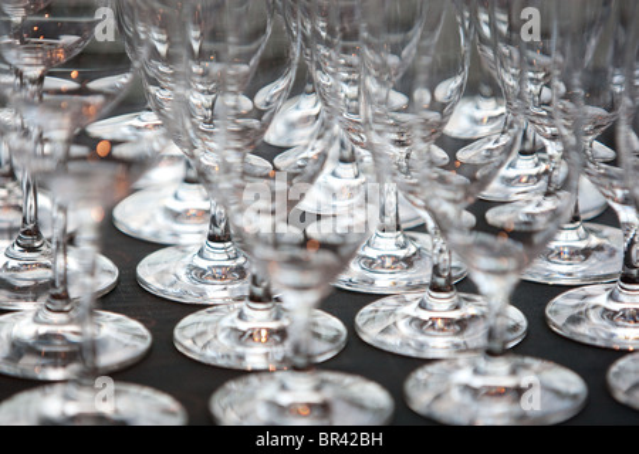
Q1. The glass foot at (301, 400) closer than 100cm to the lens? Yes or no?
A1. Yes.

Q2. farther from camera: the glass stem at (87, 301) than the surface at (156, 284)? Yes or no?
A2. No.

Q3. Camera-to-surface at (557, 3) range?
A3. About 84.0cm.

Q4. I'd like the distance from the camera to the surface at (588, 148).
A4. About 84.6cm.

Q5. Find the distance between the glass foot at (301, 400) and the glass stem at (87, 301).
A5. About 8.4cm.

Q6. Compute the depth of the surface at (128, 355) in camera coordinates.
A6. About 81.0cm.

